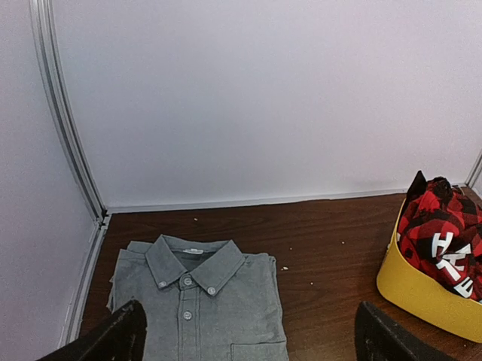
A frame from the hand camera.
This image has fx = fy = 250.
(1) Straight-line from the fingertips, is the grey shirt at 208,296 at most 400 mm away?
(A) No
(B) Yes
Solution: B
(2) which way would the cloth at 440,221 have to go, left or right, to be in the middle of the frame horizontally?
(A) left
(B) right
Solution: A
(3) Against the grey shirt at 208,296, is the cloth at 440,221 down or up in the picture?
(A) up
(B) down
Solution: A
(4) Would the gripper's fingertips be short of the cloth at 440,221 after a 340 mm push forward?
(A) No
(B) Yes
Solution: A
